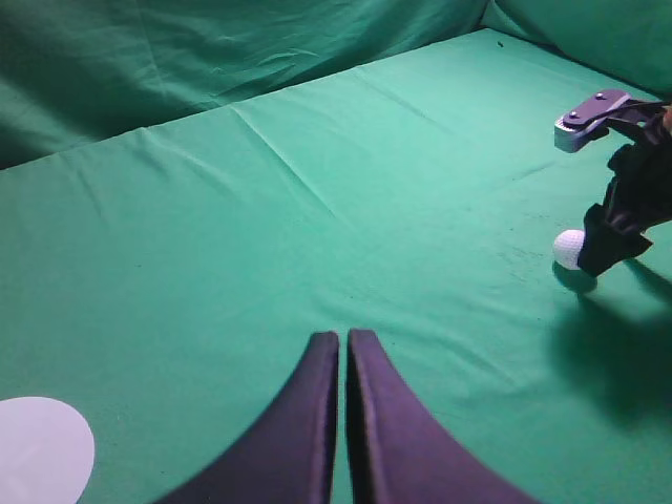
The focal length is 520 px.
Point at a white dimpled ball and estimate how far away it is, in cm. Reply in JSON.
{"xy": [568, 244], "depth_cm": 50.6}
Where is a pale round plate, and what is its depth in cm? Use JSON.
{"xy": [47, 450], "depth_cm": 38.5}
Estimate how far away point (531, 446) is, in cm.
39.4
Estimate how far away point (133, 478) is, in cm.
37.6
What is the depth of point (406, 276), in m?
0.518
